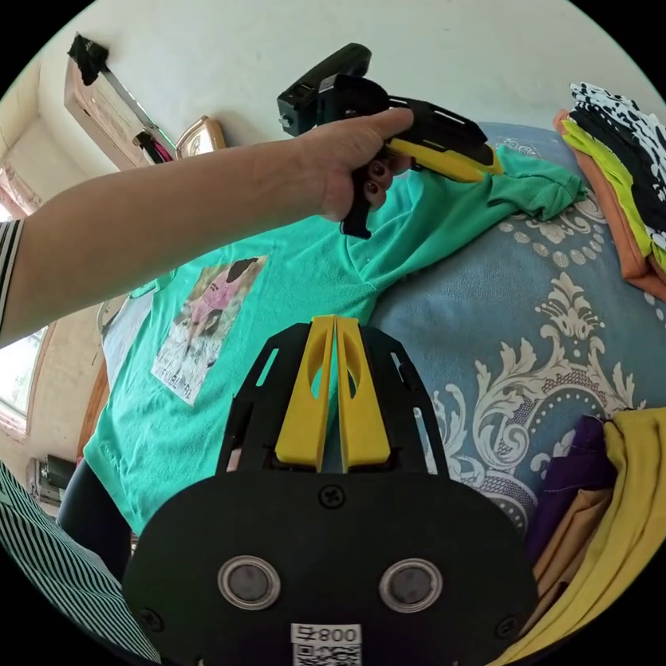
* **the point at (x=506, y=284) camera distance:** 25.7 centimeters
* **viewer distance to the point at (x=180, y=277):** 77.1 centimeters
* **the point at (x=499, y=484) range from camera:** 16.4 centimeters
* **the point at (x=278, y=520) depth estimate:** 4.1 centimeters
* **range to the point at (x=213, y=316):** 52.2 centimeters
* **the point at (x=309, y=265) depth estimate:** 44.2 centimeters
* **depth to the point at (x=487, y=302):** 26.0 centimeters
